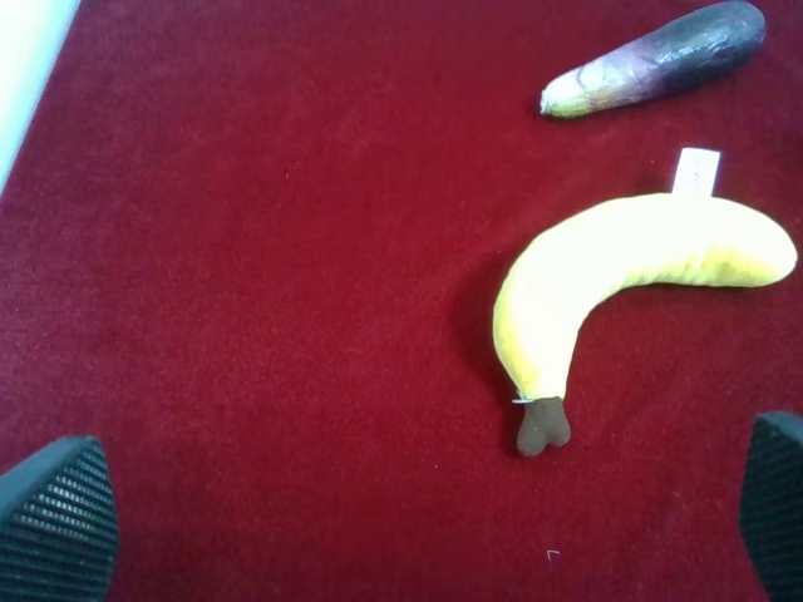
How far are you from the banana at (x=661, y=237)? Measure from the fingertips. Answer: 31 cm
